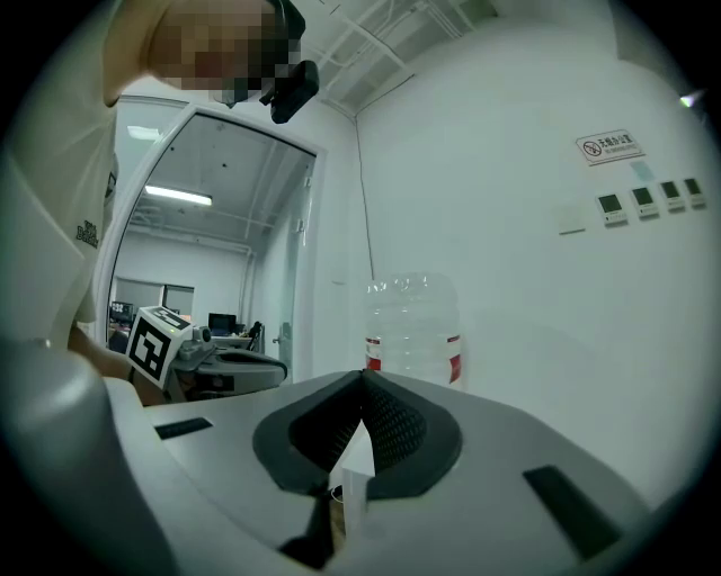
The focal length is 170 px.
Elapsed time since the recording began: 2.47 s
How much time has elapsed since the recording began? The elapsed time since the recording began is 2.47 s.
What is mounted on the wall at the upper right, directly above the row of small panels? It is a no-smoking sign.
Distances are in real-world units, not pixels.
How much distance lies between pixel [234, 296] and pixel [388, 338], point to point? 13.9 feet
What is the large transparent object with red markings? A large plastic water bottle
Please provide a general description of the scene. The view is a wide-angle image of a white-walled indoor space, with a grey and black gripper in the foreground. A person in a light-coloured top stands on the left beside another device, in front of a doorway that leads to a room with desks and a monitor. Several small panels and a sign are mounted on the wall on the right.
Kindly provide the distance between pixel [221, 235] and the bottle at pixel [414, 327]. 15.2 feet
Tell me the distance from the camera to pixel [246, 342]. 9.6 feet
